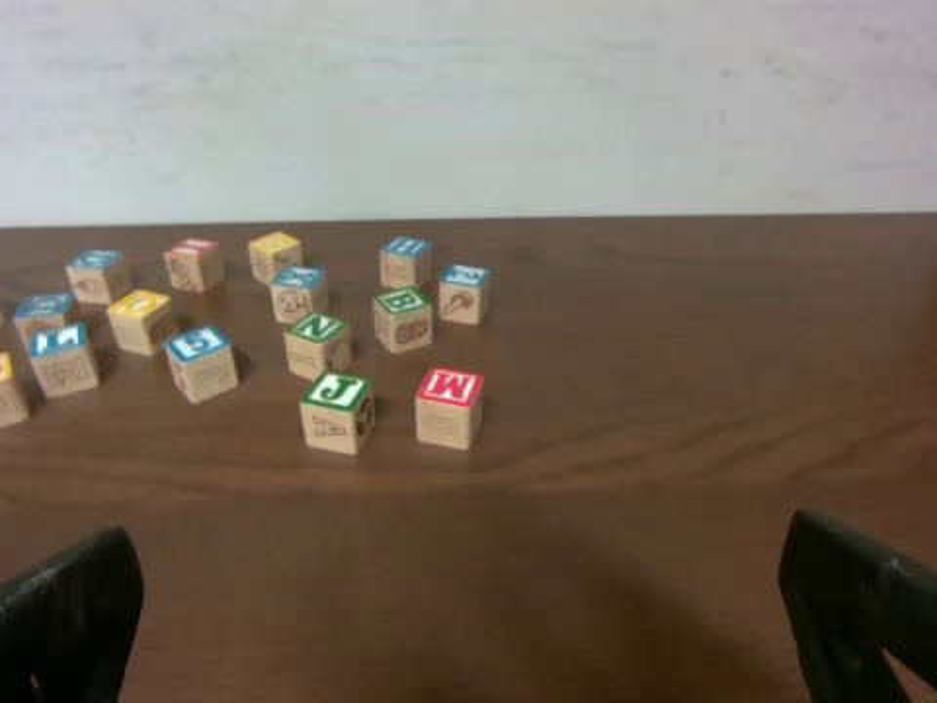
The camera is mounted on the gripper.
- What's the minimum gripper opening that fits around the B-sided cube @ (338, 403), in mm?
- 40 millimetres.
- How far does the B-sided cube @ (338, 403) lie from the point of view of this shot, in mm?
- 327 millimetres.
